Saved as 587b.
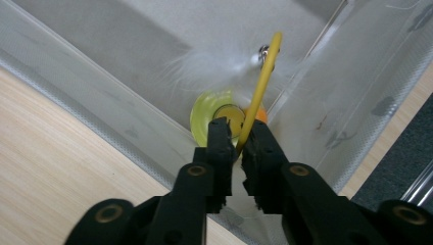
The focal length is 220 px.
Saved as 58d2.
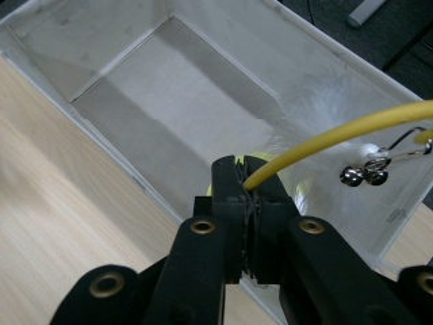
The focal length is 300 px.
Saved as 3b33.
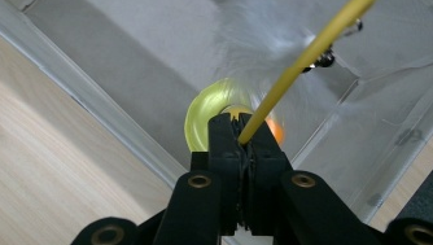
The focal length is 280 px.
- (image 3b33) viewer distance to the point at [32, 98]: 40cm
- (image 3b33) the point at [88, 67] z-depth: 40cm
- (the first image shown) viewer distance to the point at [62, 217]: 32cm
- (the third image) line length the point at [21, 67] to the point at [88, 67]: 10cm
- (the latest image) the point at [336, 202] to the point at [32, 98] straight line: 45cm
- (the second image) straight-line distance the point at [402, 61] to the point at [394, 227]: 136cm
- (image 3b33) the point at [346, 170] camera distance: 28cm
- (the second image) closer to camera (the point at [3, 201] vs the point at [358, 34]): the point at [3, 201]
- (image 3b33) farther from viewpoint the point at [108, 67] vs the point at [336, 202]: the point at [108, 67]
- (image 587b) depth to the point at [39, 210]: 32cm
